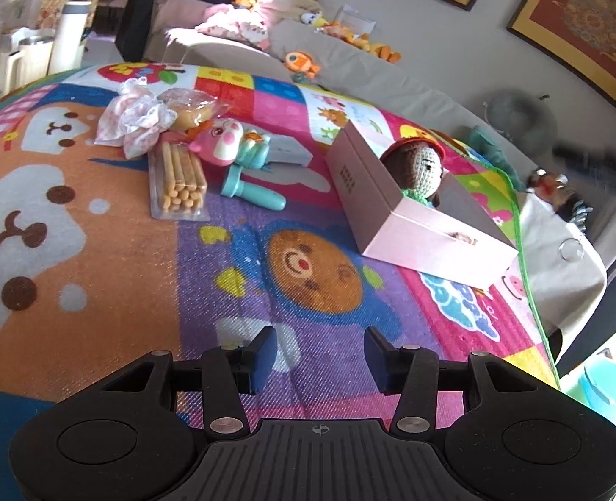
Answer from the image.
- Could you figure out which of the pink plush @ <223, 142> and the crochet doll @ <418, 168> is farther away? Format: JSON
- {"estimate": "crochet doll"}
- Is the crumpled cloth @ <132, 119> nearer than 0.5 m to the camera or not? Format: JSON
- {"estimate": true}
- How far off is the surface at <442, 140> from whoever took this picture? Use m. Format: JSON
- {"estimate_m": 0.681}
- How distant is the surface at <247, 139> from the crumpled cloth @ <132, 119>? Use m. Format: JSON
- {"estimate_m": 0.102}
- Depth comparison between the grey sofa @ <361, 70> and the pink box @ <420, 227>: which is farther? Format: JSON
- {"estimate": "grey sofa"}
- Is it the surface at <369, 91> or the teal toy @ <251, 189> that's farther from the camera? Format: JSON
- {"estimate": "surface at <369, 91>"}
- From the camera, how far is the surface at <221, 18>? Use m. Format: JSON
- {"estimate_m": 1.544}
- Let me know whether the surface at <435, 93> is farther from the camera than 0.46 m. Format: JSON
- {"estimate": true}
